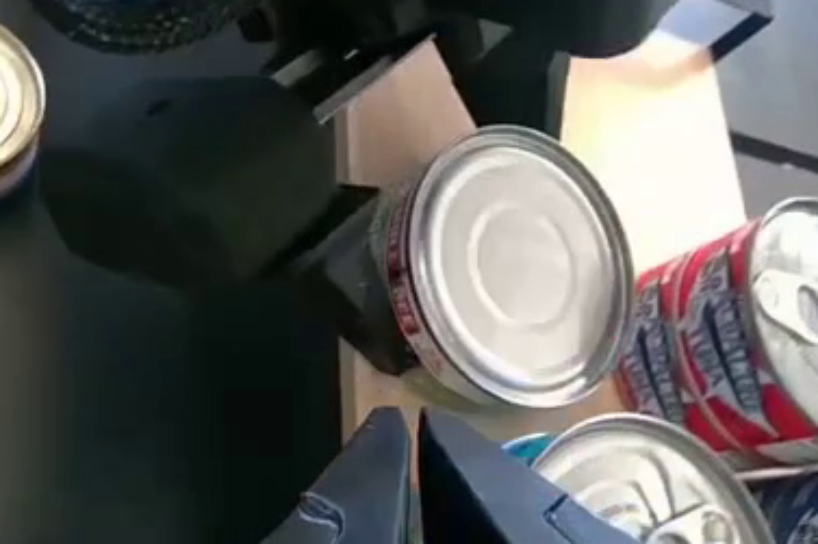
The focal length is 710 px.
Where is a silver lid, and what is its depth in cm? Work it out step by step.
Pixel: (519, 243)
Edge pixels: (459, 144), (585, 396)
Apparent span = √((585 - 459)² + (396 - 144)²) = 282 px
Real span ≈ 8.4 cm
Depth = focal length · real span / apparent span = 710 · 8.4 / 282 = 21.1 cm
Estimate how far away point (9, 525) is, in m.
0.296
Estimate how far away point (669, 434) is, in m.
0.185
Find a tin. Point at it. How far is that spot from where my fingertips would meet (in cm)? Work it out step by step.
Where the fingertips would meet: pixel (429, 448), depth ≈ 10.9 cm
Tin: pixel (808, 345), depth ≈ 21.7 cm
Forward = object depth - fingertip depth = 21.7 - 10.9 = 10.8 cm
Right of the fingertips ≈ 12.9 cm
Down from the fingertips ≈ -1.3 cm
Distance = √(forward² + right² + down²) = √(10.8² + 12.9² + (-1.3)²) = 16.9 cm
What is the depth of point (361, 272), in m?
0.191
